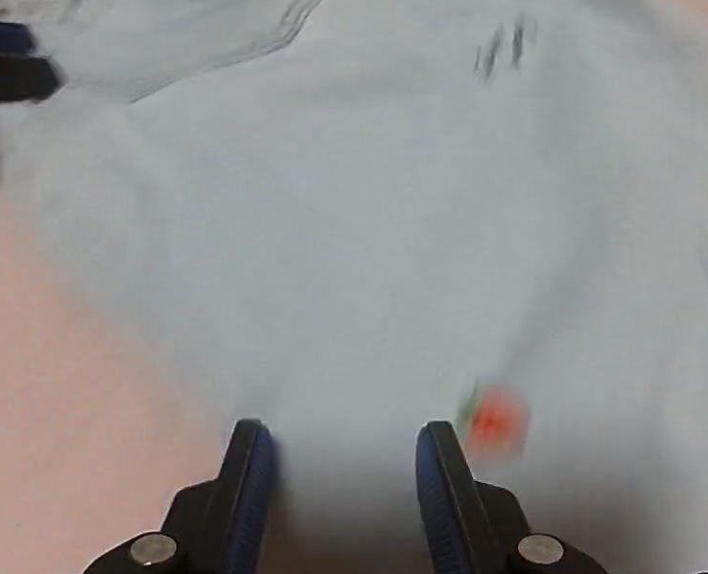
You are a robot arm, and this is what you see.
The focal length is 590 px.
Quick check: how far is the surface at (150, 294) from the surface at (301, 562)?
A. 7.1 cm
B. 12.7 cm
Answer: A
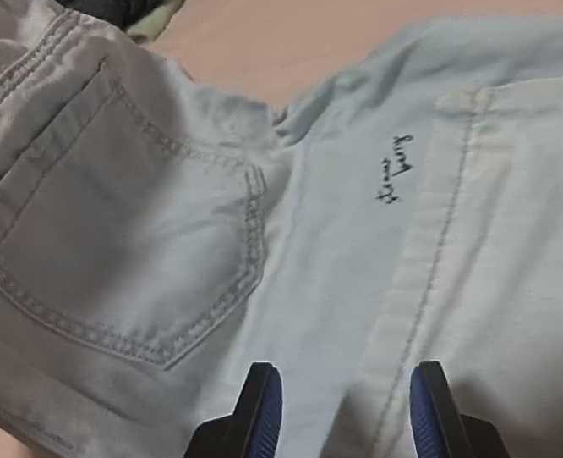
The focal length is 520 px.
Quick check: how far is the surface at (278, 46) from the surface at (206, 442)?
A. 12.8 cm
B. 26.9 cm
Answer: B
